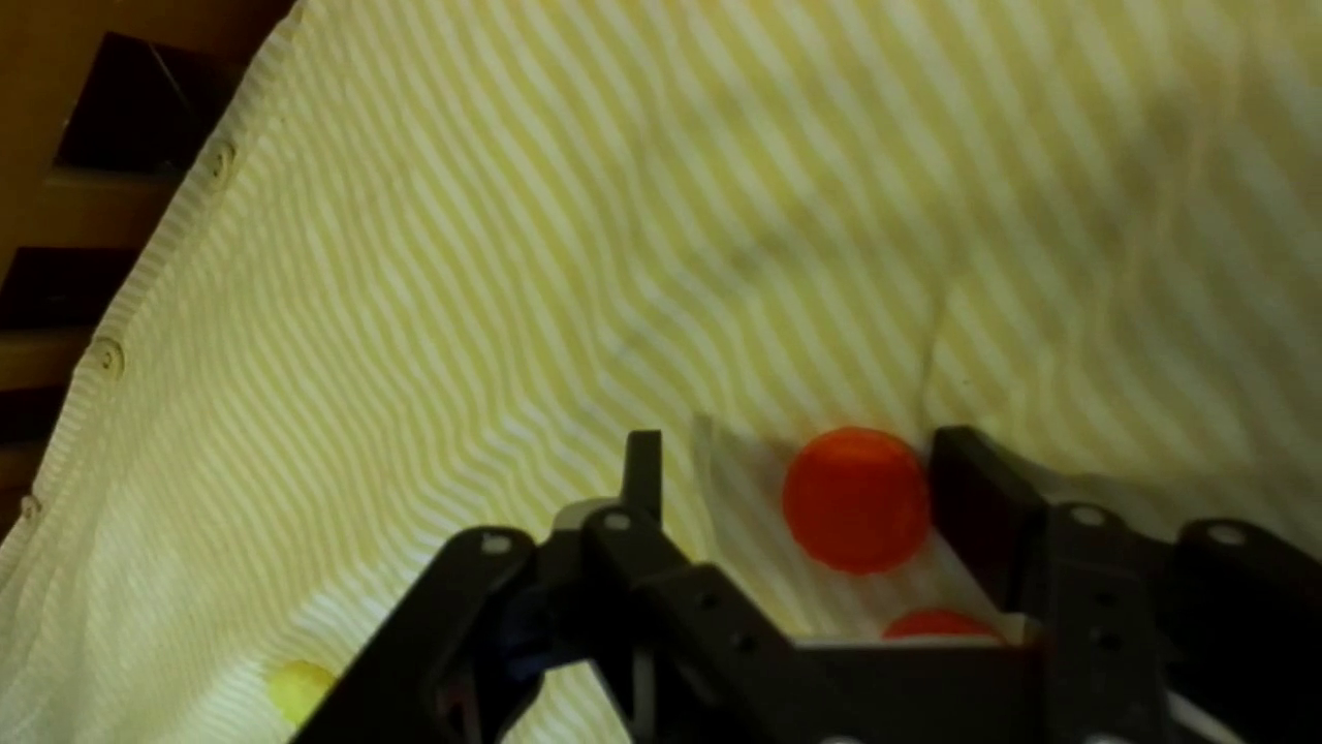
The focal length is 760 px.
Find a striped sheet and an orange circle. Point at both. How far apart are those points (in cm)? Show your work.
Striped sheet: pixel (741, 225), depth ≈ 16.2 cm
Orange circle: pixel (855, 507), depth ≈ 15.5 cm
Difference across the image ≈ 6.3 cm
Depth difference = 16.2 - 15.5 = 0.7 cm
Straight-line distance = √(difference across the image² + depth difference²) = √(6.3² + 0.7²) = 6.3 cm
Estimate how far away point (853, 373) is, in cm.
15.5
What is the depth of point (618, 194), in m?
0.178
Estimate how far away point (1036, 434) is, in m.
0.139
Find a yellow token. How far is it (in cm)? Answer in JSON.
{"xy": [301, 683], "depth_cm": 27.3}
